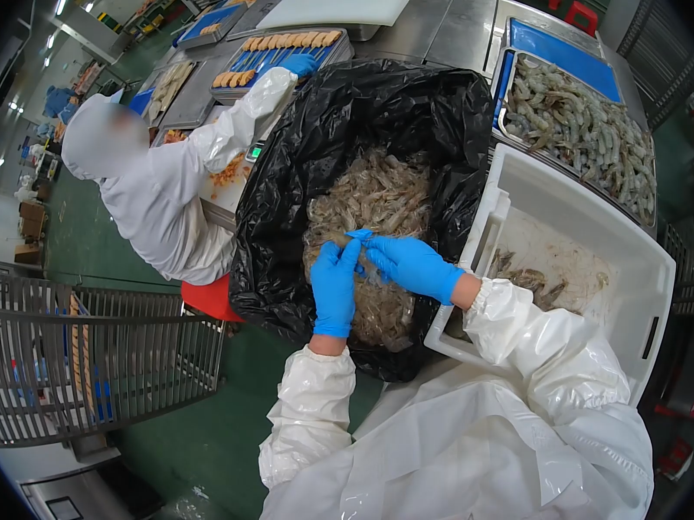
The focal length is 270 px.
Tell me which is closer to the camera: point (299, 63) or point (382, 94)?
point (382, 94)

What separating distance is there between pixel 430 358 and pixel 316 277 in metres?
0.267

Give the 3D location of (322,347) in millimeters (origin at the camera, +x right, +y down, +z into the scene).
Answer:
(-33, 116, 340)

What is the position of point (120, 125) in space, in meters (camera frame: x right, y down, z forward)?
(-0.556, -0.326, 0.407)

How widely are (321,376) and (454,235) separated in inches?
11.64

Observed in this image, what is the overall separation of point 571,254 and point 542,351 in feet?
1.504

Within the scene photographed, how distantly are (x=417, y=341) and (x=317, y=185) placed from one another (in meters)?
0.397

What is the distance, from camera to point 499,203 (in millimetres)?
412

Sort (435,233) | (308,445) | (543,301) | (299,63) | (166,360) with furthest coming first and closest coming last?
(166,360) > (299,63) > (543,301) > (435,233) > (308,445)

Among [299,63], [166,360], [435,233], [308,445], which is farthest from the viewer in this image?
[166,360]

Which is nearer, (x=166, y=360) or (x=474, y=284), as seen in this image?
(x=474, y=284)

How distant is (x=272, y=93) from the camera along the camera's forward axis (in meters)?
0.558

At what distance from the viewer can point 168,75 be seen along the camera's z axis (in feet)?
3.446

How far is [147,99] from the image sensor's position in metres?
1.130

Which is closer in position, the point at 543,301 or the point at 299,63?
the point at 543,301

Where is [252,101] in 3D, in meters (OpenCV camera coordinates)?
(-0.239, -0.397, 0.553)

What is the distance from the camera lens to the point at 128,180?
0.461 metres

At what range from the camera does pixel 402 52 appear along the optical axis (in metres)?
0.758

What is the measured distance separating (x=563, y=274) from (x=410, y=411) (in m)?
0.562

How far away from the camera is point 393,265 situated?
33.5cm

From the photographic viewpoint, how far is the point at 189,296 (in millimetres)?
1032

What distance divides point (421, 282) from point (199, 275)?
82.1 cm

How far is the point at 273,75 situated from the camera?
1.825ft
